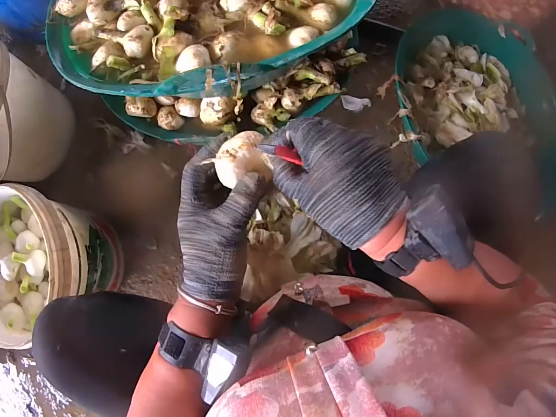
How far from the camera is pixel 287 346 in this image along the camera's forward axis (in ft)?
1.00

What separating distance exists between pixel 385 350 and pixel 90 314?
12.63 inches

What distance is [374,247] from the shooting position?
0.27 meters

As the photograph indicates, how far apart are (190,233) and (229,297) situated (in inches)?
2.72

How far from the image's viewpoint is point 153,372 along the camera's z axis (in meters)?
0.28

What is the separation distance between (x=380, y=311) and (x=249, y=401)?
0.16 m

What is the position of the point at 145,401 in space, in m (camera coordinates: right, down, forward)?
(-0.127, 0.185, 0.261)

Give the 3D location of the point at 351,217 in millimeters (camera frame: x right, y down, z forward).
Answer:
(58, 7, 255)

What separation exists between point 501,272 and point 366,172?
0.17 meters

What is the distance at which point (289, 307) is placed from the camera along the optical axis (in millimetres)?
348

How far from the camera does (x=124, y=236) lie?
32.23 inches

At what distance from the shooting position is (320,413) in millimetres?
188

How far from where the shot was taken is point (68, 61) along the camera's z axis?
15.22 inches

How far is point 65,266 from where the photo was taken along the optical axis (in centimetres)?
43.2

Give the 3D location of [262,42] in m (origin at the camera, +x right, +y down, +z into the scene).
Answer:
(-0.017, -0.226, 0.409)

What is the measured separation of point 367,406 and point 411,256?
0.13 metres

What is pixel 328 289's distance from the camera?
0.38 meters
